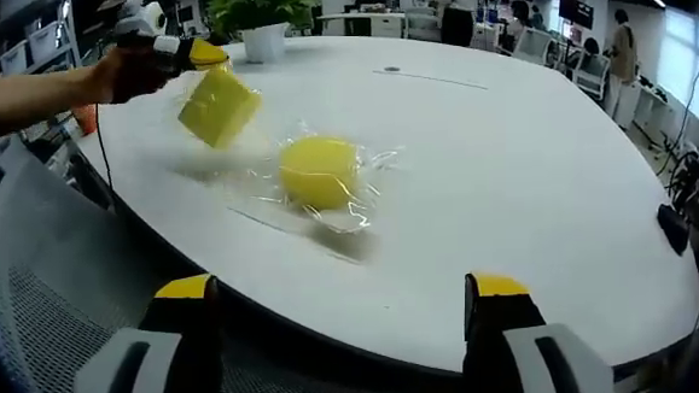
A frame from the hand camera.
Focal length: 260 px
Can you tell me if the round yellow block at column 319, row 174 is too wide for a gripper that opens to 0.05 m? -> Yes
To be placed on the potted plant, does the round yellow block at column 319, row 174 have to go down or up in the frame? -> Up
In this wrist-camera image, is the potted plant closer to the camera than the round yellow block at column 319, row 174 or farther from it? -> Farther
